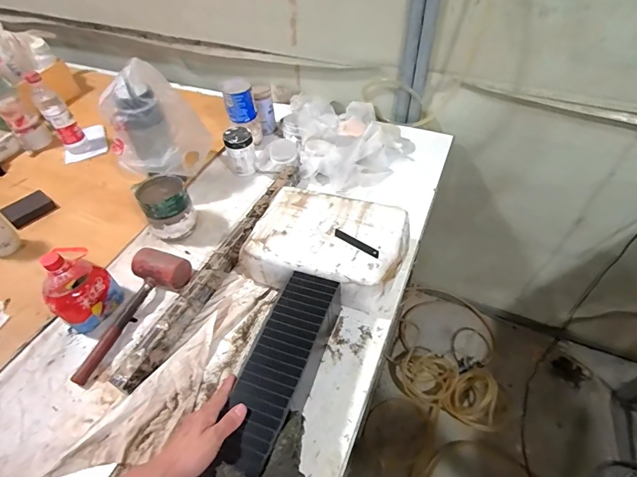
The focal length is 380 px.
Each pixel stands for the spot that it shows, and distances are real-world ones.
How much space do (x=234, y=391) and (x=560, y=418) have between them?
131.1 centimetres

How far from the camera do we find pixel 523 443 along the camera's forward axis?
128.8cm

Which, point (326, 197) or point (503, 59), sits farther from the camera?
point (503, 59)

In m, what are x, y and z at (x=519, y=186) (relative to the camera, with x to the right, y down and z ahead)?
(0.609, -0.157, 1.141)

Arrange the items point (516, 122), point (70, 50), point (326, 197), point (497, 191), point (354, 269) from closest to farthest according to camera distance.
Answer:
point (354, 269), point (326, 197), point (516, 122), point (497, 191), point (70, 50)

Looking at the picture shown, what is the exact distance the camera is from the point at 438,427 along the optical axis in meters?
1.281

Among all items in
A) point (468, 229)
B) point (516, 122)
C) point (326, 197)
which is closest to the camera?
point (326, 197)

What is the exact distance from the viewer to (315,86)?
120.2cm

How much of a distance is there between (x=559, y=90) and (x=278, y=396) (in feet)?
3.081

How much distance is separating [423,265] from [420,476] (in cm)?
71.6

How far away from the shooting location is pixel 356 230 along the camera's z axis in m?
0.711

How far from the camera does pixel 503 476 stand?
1.242 metres

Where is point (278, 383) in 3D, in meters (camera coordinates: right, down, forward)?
(-0.057, 0.209, 0.543)

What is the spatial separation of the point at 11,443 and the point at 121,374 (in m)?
0.189

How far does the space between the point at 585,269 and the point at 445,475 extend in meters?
0.809

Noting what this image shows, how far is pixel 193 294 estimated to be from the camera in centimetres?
70.3

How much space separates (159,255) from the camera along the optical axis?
765 millimetres

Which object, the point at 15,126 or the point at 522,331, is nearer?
the point at 15,126

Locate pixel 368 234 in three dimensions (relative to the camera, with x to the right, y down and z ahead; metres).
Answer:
(0.093, -0.007, 0.698)

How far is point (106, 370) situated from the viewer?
0.666 metres

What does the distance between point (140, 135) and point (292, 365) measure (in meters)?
0.611

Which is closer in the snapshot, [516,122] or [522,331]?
[516,122]

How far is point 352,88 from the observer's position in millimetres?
1166
